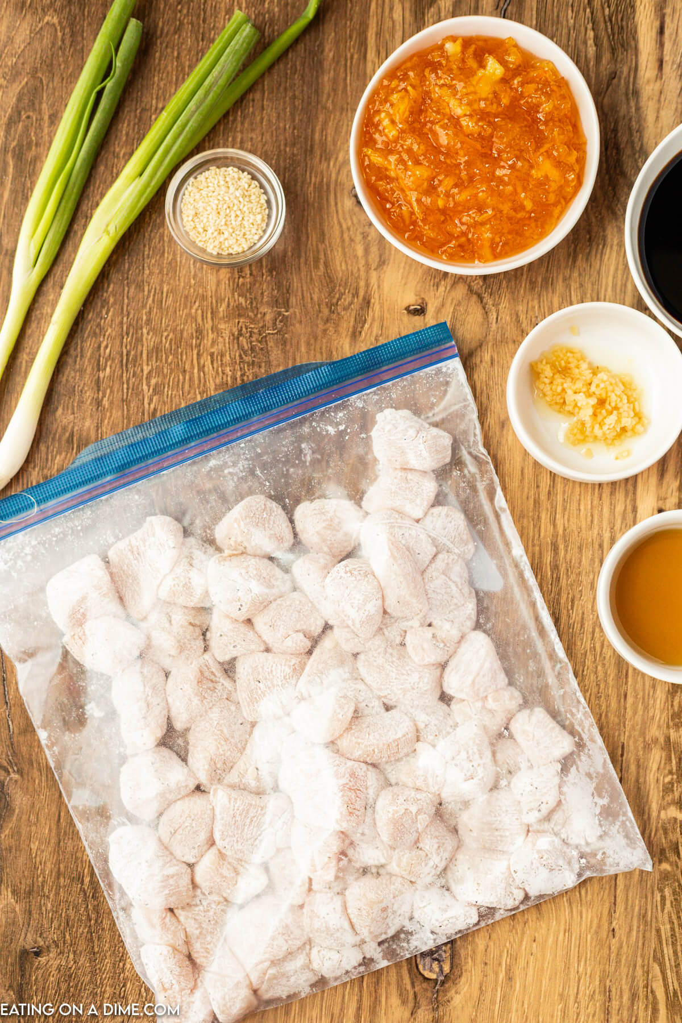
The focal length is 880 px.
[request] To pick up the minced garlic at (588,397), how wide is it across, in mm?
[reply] about 41 millimetres
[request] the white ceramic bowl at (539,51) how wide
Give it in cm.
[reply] about 12.0 centimetres
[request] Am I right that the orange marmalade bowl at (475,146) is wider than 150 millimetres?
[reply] no
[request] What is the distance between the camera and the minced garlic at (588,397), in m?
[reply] about 0.426 metres
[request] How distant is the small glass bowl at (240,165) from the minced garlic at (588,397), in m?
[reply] about 0.209 metres
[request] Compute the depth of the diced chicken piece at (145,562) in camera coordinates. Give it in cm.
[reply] about 40.7 centimetres
